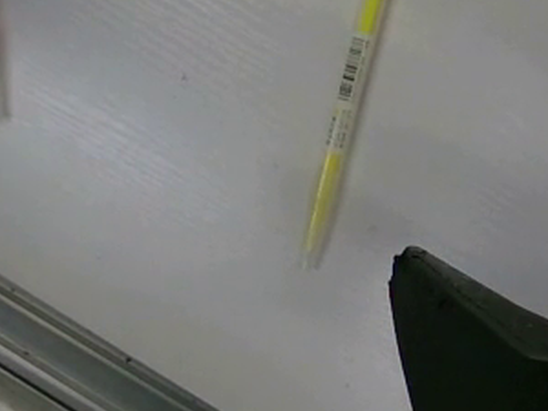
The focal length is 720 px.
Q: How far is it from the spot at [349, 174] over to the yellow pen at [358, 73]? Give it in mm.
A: The distance is about 42 mm.
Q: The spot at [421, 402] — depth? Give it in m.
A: I'd estimate 0.13 m.
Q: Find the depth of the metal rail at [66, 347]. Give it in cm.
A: Somewhere near 36 cm.
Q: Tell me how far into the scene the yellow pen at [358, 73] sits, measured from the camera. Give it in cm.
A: Roughly 28 cm.
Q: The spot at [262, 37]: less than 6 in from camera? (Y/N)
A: N.
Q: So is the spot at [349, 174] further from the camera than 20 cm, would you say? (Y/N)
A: Y.
